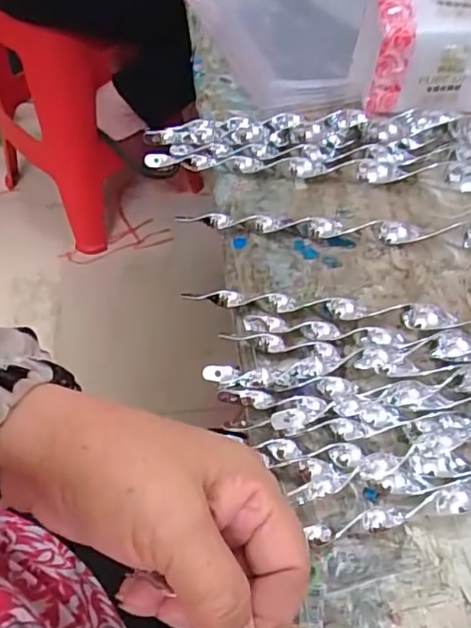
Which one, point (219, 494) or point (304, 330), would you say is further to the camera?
point (304, 330)

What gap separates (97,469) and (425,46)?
49.5cm

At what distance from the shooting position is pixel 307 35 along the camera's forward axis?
2.875ft

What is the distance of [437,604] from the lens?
27.1cm

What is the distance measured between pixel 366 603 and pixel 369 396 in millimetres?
115

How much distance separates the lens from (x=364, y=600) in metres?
0.270

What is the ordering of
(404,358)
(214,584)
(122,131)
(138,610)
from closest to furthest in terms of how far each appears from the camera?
(214,584)
(138,610)
(404,358)
(122,131)

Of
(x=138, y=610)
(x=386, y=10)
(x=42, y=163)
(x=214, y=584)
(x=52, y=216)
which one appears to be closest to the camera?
(x=214, y=584)

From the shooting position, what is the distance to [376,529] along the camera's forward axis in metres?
0.285

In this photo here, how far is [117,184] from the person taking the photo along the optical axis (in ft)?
4.851

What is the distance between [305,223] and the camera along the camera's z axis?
428 mm

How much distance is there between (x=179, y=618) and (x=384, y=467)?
149 mm

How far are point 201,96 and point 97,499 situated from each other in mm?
483

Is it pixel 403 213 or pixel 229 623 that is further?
pixel 403 213

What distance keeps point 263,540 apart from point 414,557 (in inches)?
5.39

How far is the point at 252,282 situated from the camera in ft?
1.342

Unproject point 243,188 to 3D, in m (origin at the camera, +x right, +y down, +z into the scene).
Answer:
(0.007, -0.104, 0.473)

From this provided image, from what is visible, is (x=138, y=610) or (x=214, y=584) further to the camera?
(x=138, y=610)

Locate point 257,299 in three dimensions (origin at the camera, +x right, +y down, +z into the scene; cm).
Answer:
(1.6, -0.9, 38.4)

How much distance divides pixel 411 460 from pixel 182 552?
0.584 ft

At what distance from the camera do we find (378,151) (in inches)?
19.24

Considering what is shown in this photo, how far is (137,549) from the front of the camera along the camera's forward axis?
0.548 ft

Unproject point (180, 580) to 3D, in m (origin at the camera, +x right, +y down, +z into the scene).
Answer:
(-0.018, 0.084, 0.169)
